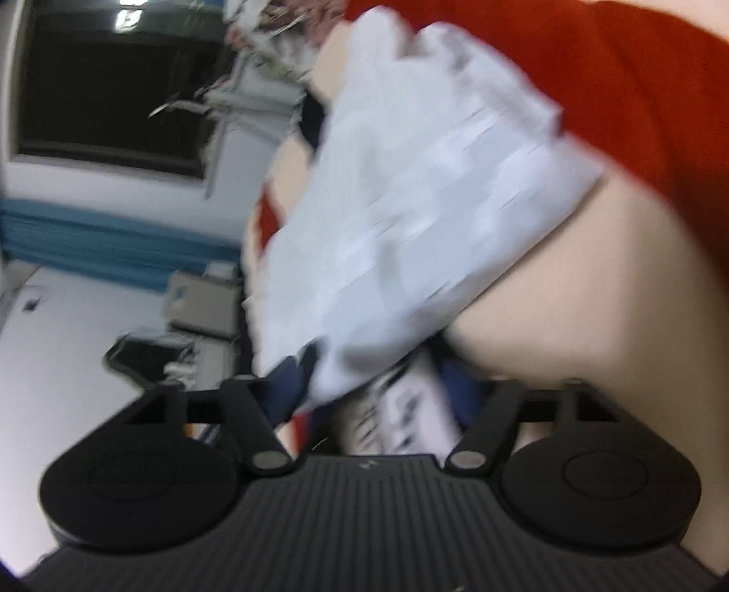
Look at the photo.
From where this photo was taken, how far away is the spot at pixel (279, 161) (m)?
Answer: It's 0.565 meters away.
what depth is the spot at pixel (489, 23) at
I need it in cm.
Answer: Close to 16.4 centimeters.
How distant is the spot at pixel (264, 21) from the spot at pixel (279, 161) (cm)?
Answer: About 65.8 centimeters.
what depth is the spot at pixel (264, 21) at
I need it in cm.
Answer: Looks like 78.1 centimeters.
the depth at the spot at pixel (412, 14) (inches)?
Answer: The camera is 9.7 inches from the spot at pixel (412, 14).
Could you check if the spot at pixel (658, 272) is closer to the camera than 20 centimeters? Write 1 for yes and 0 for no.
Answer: 1
